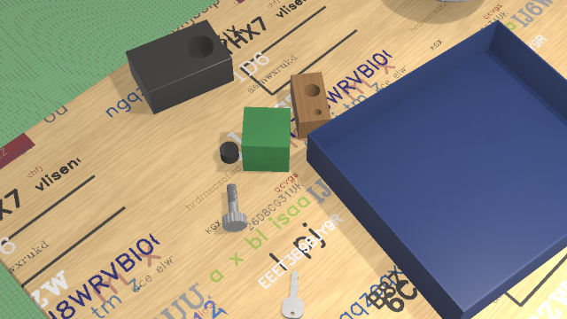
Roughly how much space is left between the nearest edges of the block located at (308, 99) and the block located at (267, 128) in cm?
0.7
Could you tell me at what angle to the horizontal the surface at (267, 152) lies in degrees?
90
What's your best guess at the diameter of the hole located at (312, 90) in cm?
1.7
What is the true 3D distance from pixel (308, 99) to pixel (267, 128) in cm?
6.5
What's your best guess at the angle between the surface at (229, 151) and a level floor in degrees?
1
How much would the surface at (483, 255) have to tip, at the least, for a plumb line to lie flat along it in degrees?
90
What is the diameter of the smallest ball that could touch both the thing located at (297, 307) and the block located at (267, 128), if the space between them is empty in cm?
11.1
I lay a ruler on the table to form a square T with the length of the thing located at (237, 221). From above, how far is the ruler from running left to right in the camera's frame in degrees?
6
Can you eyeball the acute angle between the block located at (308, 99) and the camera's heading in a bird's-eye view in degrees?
8
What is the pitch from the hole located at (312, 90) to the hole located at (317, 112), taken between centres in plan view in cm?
2.8
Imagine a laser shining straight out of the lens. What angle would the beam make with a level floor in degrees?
58
